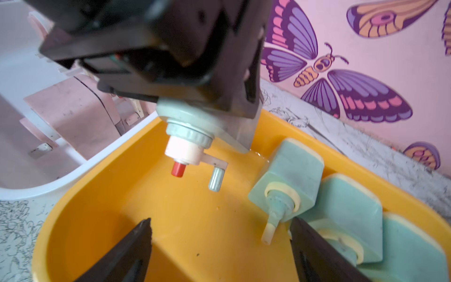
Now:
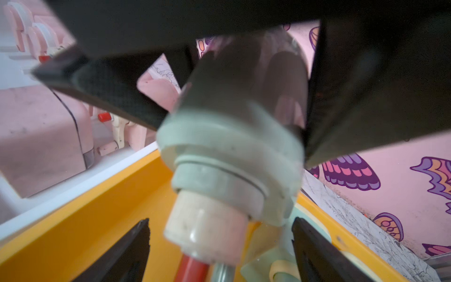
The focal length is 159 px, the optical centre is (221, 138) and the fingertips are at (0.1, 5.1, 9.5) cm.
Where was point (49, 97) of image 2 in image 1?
[78, 85]
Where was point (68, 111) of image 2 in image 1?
[93, 93]
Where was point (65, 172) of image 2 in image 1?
[107, 139]
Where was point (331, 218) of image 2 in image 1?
[331, 149]
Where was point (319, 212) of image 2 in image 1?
[318, 144]
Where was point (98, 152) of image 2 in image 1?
[126, 123]
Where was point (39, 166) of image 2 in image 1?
[88, 137]
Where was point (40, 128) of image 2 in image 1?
[80, 109]
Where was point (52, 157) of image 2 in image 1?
[94, 129]
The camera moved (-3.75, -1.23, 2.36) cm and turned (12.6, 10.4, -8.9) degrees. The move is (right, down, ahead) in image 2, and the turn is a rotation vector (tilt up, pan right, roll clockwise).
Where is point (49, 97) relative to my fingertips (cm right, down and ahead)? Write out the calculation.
In image 1: (78, 85)
Lens distortion: small, but non-square pixels can throw off triangulation
Depth by eye ≈ 14.2 cm
Right of the camera ≈ -15.5 cm
Down from the camera ≈ -3.4 cm
Offset = (right, down, depth) - fingertips = (-15.5, -3.4, 14.2) - (0.1, 5.1, 9.5) = (-15.6, -8.5, 4.7) cm
Would closing now pinch that exact spot? no
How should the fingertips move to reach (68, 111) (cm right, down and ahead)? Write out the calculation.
In image 1: (93, 93)
Lens distortion: small, but non-square pixels can throw off triangulation
Depth by eye ≈ 13.9 cm
Right of the camera ≈ -13.5 cm
Down from the camera ≈ -2.2 cm
Offset = (right, down, depth) - fingertips = (-13.5, -2.2, 13.9) - (0.1, 5.1, 9.5) = (-13.6, -7.3, 4.4) cm
Would closing now pinch that exact spot? no
